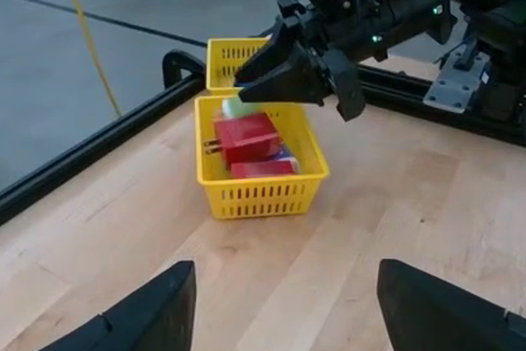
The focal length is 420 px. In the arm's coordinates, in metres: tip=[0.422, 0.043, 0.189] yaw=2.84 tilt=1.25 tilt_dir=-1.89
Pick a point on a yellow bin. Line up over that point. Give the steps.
Yellow bin: pixel (273, 195)
Going straight down, the gripper lands: below the image
Error right in the image ~ 0.021 m
Error up in the image ~ 0.220 m
Image right, in the arm's axes = (cos(yaw), sin(yaw)) = (cos(2.84), sin(2.84)) = (-0.955, 0.297)
Image up, in the arm's axes = (-sin(yaw), cos(yaw)) = (-0.297, -0.955)
Move = error right * image right + error up * image up = 0.021 * (-0.955, 0.297) + 0.220 * (-0.297, -0.955) = (-0.085, -0.204) m
New position = tip + move = (0.422, 0.043) + (-0.085, -0.204) = (0.337, -0.161) m
Distance to move = sqrt((-0.085)**2 + (-0.204)**2) = 0.221 m
Lined up before the move (within 0.02 m)? 0.221 >= 0.02, so no
